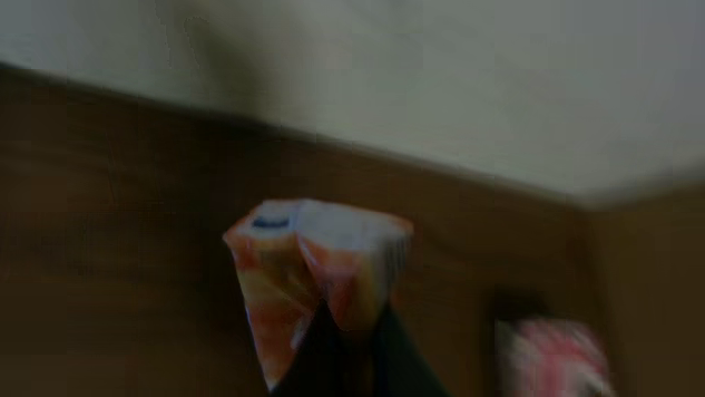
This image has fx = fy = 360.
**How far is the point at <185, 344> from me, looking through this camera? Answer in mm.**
Estimated at 221 millimetres.

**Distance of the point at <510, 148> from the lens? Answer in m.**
Around 0.319 metres.

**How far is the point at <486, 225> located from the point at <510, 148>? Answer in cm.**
My estimate is 12.6 centimetres.

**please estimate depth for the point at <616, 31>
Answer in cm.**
The point at <616, 31> sits about 17.8 centimetres away.

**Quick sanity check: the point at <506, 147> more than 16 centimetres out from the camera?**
Yes.

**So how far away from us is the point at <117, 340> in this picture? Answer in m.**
Looks like 0.203 metres.

